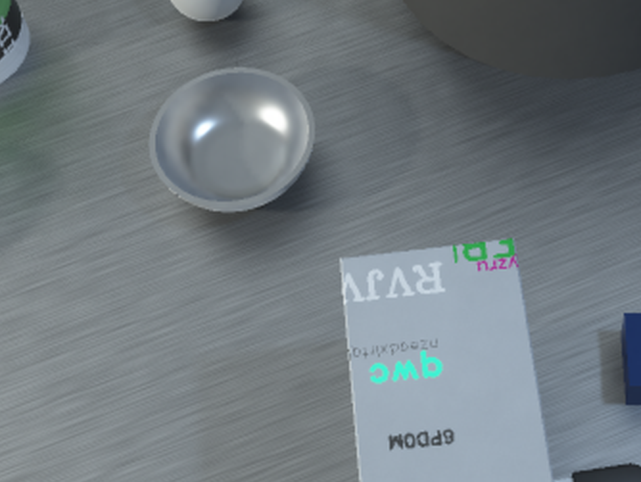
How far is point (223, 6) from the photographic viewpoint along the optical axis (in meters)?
0.71

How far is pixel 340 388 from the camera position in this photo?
0.62 m

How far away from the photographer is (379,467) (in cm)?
49.6

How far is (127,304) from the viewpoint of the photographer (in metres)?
0.66

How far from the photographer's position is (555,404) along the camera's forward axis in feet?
2.00

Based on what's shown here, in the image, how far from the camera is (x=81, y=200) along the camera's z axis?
69.0cm

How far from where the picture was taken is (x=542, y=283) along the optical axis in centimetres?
64.0

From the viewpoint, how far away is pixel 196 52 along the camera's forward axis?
0.73 meters
